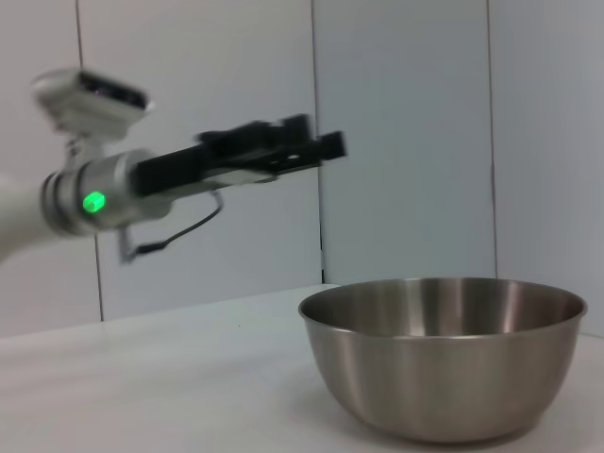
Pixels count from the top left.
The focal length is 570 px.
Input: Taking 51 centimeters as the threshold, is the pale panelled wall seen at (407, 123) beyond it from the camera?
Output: yes
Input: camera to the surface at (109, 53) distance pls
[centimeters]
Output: 83.9 centimeters
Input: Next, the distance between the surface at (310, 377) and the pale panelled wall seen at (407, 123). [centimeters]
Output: 44.5 centimeters
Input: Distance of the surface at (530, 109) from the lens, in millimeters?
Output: 696 millimeters
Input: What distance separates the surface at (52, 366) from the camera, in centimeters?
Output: 66.4 centimeters
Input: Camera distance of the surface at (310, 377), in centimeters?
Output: 58.1 centimeters
